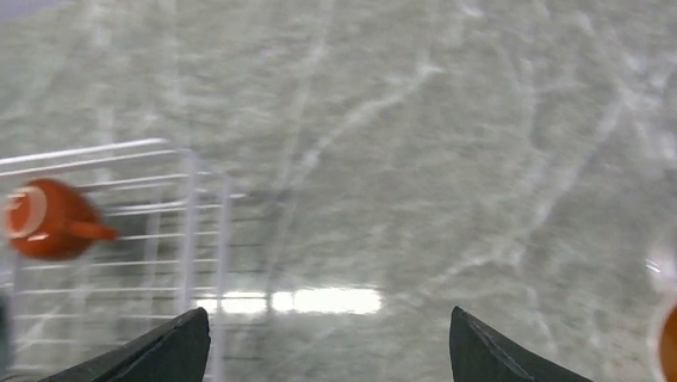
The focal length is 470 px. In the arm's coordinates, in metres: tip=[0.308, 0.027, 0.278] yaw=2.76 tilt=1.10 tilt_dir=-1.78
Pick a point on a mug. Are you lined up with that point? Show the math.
Mug: pixel (51, 222)
Going straight down, the gripper lands at: (440, 342)
Error right in the image ≈ -0.341 m
Error up in the image ≈ 0.109 m
Image right, in the arm's axes = (cos(yaw), sin(yaw)) = (cos(2.76), sin(2.76)) = (-0.928, 0.372)
Image up, in the arm's axes = (-sin(yaw), cos(yaw)) = (-0.372, -0.928)
Move = error right · image right + error up · image up = -0.341 · (-0.928, 0.372) + 0.109 · (-0.372, -0.928) = (0.276, -0.228) m
Goal = tip + move = (0.308, 0.027) + (0.276, -0.228) = (0.584, -0.201) m
Length of the move = √(0.276² + (-0.228)²) = 0.358 m
Lined up (within 0.02 m)? 0.358 ≥ 0.02, so no
